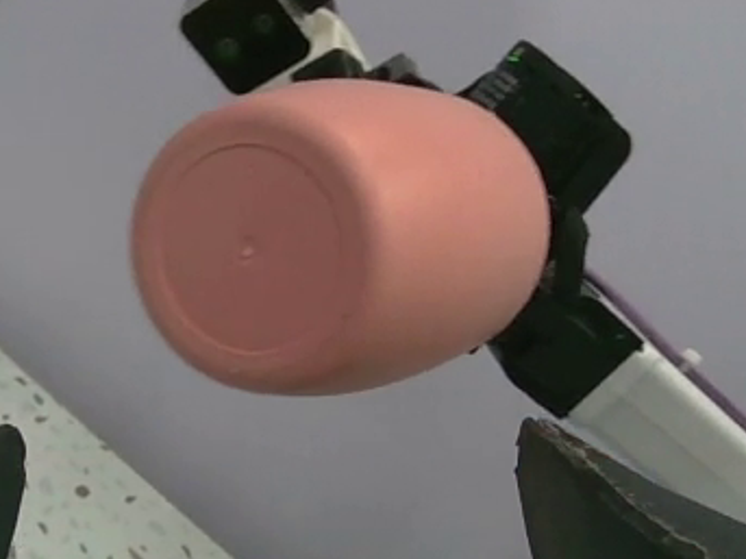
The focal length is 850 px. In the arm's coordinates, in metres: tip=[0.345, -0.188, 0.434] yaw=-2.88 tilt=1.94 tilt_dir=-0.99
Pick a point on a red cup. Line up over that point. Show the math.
Red cup: pixel (340, 235)
Where the gripper would land: (271, 431)
Gap right in the image ≈ -0.012 m (measured in the arm's xy plane; from this camera angle, the point appears right of the landing spot)
Gap up in the image ≈ 0.008 m
Image right, in the arm's axes = (cos(yaw), sin(yaw)) = (cos(-2.88), sin(-2.88)) = (-0.966, -0.259)
Image up, in the arm's axes = (-sin(yaw), cos(yaw)) = (0.259, -0.966)
Move = gap right * image right + gap up * image up = -0.012 * (-0.966, -0.259) + 0.008 * (0.259, -0.966) = (0.014, -0.005) m
Target = tip + move = (0.345, -0.188) + (0.014, -0.005) = (0.359, -0.193) m
Distance to move = sqrt(0.014^2 + (-0.005)^2) = 0.015 m
Lined up already (within 0.02 m)? 0.015 < 0.02, so yes
